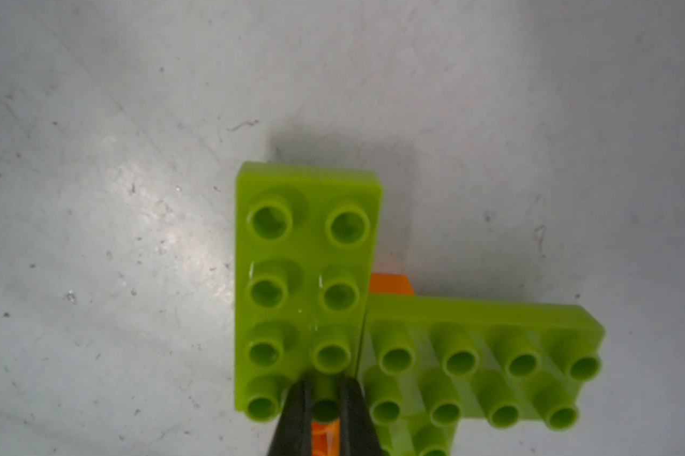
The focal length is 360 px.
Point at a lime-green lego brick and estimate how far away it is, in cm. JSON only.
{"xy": [495, 362], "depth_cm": 9.6}
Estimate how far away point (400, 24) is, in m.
0.084
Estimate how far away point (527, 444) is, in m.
0.135
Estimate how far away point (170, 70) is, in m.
0.085
